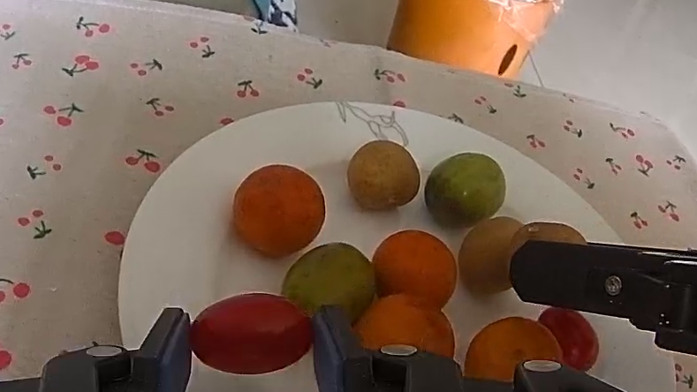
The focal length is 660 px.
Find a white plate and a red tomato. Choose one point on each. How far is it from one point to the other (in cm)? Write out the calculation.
White plate: at (160, 260), depth ~ 21.1 cm
Red tomato: at (253, 333), depth ~ 13.7 cm
Offset in the image plane ~ 3.1 cm
Depth offset = 21.1 - 13.7 = 7.4 cm
Straight-line distance = sqrt(offset in the image plane**2 + depth offset**2) = sqrt(3.1**2 + 7.4**2) = 8.0 cm
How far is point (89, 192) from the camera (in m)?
0.244
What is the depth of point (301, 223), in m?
0.224
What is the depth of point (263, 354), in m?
0.136
